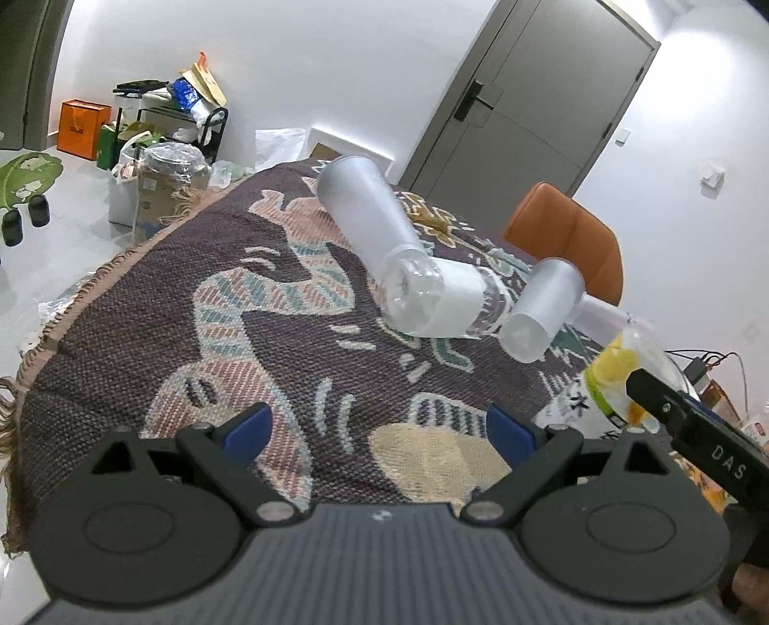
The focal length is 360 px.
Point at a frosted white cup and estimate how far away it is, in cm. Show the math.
Pixel: (353, 189)
Endpoints: (342, 232), (395, 196)
Span in the image = √((395 - 342)² + (232 - 196)²) = 64 px
True span ≈ 6.2 cm
Distance from the camera = focal length · true span / span in the image = 360 · 6.2 / 64 = 34.9 cm
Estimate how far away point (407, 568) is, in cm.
4.5
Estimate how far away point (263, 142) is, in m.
1.404
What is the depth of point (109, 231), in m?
1.177
